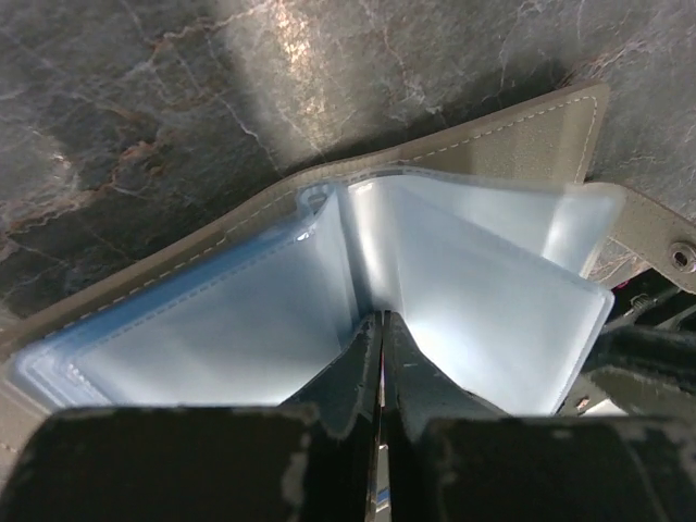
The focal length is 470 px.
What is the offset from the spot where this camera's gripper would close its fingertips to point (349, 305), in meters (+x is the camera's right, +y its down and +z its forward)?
(-0.010, -0.007, -0.022)

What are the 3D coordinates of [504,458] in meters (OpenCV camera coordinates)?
(0.010, 0.013, 0.031)

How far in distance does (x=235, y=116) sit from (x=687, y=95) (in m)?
0.14

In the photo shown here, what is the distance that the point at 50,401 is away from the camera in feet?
0.38

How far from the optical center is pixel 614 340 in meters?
0.10

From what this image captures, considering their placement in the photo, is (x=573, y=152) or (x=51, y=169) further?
(x=573, y=152)

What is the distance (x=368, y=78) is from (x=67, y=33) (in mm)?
51

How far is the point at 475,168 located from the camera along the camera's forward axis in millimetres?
121

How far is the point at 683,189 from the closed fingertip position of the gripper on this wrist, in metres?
0.14

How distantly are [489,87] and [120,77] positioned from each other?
0.254 ft

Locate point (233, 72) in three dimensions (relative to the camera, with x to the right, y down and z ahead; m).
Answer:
(-0.020, -0.034, 0.087)

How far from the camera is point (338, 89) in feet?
0.32

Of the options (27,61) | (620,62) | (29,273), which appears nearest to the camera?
(27,61)

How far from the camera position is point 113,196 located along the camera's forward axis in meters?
0.09

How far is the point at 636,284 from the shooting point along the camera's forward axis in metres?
0.24

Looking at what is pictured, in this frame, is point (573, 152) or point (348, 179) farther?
point (573, 152)

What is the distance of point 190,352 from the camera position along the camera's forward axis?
0.11 meters

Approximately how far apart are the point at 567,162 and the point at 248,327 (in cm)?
10.1

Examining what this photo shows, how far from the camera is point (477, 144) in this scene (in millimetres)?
115

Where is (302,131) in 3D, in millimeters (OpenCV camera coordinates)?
(-9, -27, 99)

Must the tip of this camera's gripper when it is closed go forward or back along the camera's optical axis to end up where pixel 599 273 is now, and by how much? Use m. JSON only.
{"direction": "forward", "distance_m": 0.049}

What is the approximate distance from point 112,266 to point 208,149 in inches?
1.32

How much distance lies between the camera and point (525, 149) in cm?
12.3

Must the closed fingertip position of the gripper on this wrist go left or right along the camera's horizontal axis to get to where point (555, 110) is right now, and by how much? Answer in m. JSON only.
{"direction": "right", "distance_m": 0.042}

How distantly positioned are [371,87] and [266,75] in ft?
0.07

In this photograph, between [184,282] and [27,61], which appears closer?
[27,61]

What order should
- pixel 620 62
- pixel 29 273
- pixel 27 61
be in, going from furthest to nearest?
1. pixel 620 62
2. pixel 29 273
3. pixel 27 61
